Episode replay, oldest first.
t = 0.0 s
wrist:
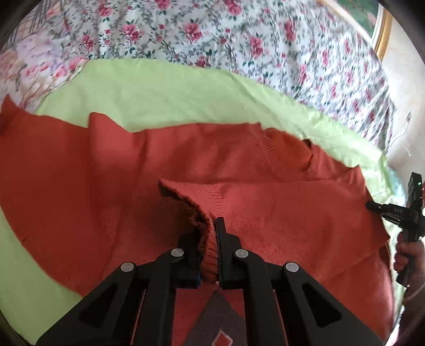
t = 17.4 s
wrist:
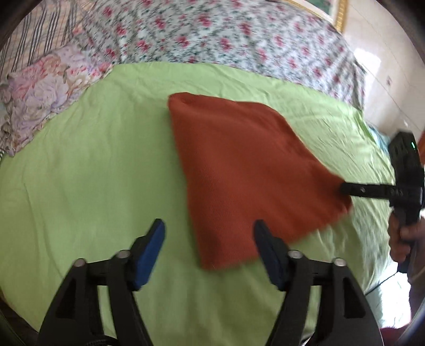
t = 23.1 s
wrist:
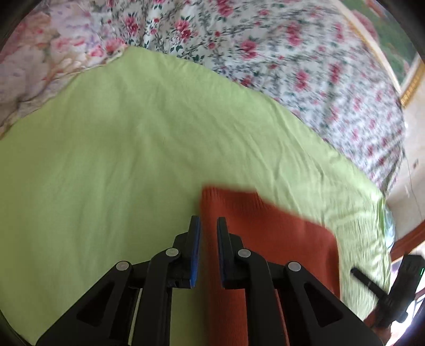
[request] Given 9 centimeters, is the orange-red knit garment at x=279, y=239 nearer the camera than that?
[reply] No
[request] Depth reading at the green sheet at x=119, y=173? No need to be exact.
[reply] 17 centimeters
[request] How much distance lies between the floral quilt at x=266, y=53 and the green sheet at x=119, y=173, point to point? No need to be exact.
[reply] 34 centimeters
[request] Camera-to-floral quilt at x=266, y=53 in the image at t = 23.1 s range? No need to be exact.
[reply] 25 centimeters
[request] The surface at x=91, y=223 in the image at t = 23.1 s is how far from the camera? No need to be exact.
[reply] 13 centimeters
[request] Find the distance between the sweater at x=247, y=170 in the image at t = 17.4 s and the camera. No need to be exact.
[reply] 20 centimeters
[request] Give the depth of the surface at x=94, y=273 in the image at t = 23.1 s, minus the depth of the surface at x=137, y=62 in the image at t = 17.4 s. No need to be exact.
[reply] -33 centimeters
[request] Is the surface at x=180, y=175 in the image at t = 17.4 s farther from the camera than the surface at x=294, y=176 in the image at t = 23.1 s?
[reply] No
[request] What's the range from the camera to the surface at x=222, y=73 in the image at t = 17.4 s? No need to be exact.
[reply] 46 centimeters
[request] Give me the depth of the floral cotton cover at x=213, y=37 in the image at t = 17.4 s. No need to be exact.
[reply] 40 centimeters
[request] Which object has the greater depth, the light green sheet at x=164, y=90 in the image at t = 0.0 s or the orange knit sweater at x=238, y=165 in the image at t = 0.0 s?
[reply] The light green sheet
